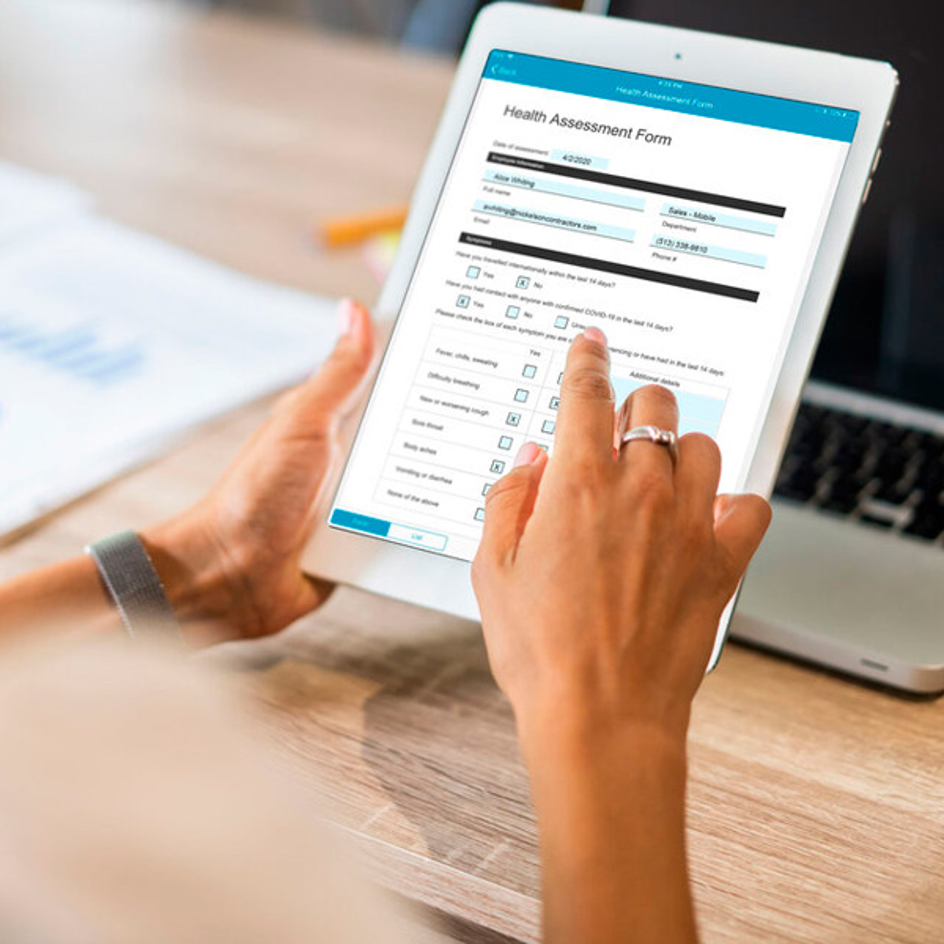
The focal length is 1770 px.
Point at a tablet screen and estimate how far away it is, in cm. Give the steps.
Location: (579, 258)
Opposite edges: (329, 518), (811, 103)
Apparent size = √((811 - 329)² + (518 - 103)²) = 636 px
Real size ≈ 24.7 cm
Distance = focal length · real size / apparent size = 1770 · 24.7 / 636 = 68.7 cm
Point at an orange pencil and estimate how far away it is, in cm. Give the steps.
Location: (359, 225)
Opposite edges: (315, 238), (405, 214)
Apparent size = √((405 - 315)² + (238 - 214)²) = 93 px
Real size ≈ 5.7 cm
Distance = focal length · real size / apparent size = 1770 · 5.7 / 93 = 108.5 cm
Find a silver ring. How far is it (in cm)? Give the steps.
Location: (653, 438)
Opposite edges: (623, 433), (677, 446)
Apparent size = √((677 - 623)² + (446 - 433)²) = 56 px
Real size ≈ 1.8 cm
Distance = focal length · real size / apparent size = 1770 · 1.8 / 56 = 56.9 cm
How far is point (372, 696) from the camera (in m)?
0.679
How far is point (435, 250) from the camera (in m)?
0.709
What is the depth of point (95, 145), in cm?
122.0
